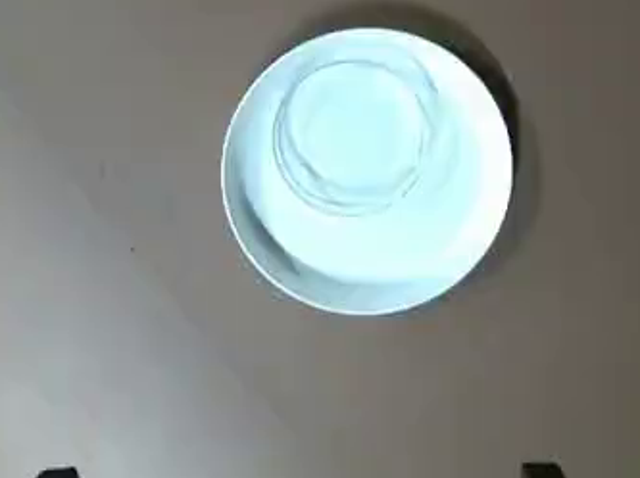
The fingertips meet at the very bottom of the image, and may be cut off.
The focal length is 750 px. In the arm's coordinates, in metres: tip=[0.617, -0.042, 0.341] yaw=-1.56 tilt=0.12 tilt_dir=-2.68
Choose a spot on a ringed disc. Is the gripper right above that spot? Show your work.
Ringed disc: at (366, 173)
Spot straight below the gripper: (310, 183)
Error right in the picture ≈ 0.037 m
Error up in the picture ≈ 0.006 m
Picture right, in the arm's axes = (cos(yaw), sin(yaw)) = (cos(-1.56), sin(-1.56)) = (0.011, -1.000)
Picture up, in the arm's axes = (-sin(yaw), cos(yaw)) = (1.000, 0.011)
Move = error right × picture right + error up × picture up = 0.037 × (0.011, -1.000) + 0.006 × (1.000, 0.011) = (0.006, -0.037) m
Target = tip + move = (0.617, -0.042) + (0.006, -0.037) = (0.623, -0.079) m
Length of the move = √(0.006² + (-0.037)²) = 0.037 m
Lined up (within 0.02 m)? 0.037 ≥ 0.02, so no
